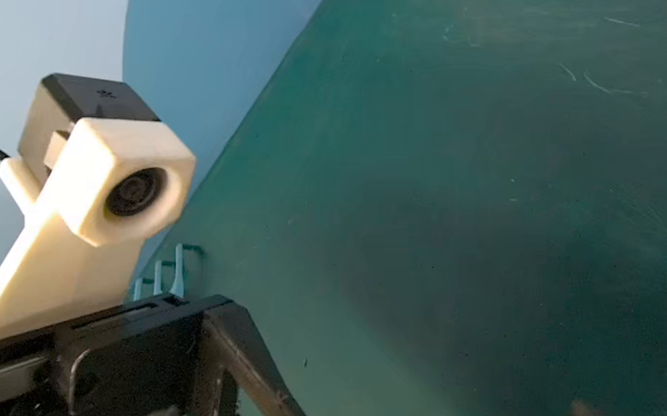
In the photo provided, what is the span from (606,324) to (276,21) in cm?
54.4

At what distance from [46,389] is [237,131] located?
1.570ft

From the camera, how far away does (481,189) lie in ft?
1.083

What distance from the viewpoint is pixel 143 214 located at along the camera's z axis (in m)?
0.154

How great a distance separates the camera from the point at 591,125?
295mm

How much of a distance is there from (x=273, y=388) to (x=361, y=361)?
15.5cm

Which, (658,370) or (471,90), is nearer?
(658,370)

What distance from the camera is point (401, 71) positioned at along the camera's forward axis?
17.79 inches

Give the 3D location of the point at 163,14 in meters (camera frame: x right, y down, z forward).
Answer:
(-0.203, -0.219, 0.586)

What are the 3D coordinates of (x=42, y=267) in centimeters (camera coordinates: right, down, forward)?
(-9.2, 1.7, 16.1)

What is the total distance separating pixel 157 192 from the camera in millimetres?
154

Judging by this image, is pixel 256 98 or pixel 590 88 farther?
pixel 256 98

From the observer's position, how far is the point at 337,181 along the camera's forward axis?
17.29 inches

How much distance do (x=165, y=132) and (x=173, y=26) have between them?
497mm

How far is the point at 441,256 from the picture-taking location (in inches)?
12.90

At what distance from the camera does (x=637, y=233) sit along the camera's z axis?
0.823ft

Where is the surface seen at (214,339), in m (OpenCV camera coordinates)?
(-0.046, 0.048, 0.199)

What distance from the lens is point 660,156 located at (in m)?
0.259

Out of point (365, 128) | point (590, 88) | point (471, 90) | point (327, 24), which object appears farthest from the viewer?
point (327, 24)

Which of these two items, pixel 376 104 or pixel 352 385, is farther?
pixel 376 104

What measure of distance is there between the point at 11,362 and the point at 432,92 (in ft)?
1.110

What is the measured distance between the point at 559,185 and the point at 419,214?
0.334 feet

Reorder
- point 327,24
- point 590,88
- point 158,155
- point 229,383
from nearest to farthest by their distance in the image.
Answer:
point 158,155, point 229,383, point 590,88, point 327,24
